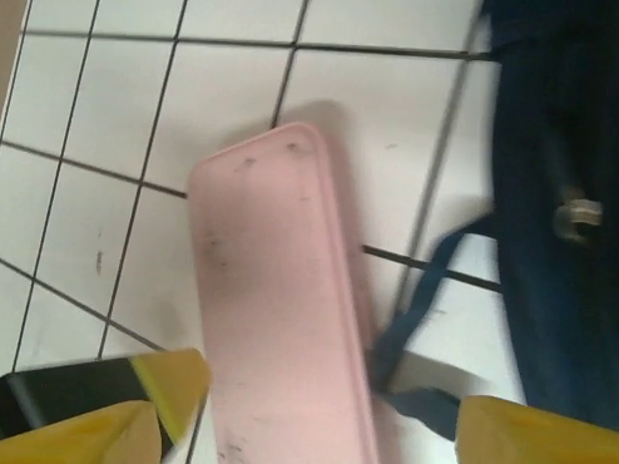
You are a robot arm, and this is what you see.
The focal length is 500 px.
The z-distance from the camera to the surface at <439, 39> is 241mm.
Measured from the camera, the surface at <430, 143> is 238mm away.
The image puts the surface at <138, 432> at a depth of 82mm.
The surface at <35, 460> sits 69mm from the camera.
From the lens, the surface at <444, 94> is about 237mm away.
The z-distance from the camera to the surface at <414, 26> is 248mm.
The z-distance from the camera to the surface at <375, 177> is 251mm.
